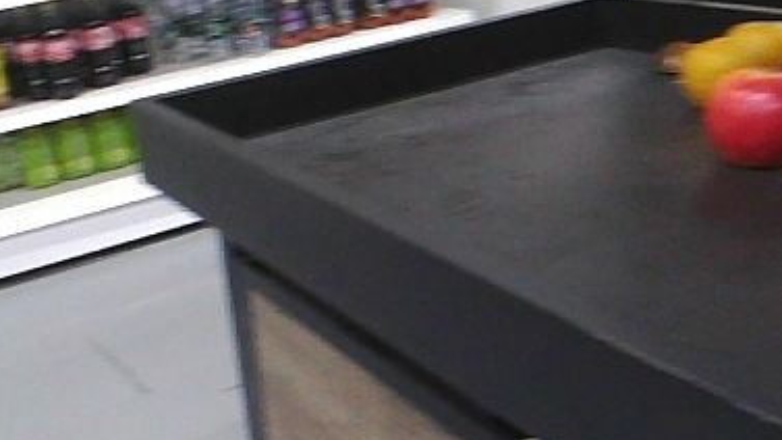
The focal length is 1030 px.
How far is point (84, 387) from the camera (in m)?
2.198
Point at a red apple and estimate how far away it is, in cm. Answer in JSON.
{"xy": [760, 113], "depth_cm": 92.1}
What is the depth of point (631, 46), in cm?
142.6
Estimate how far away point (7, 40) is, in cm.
281.6
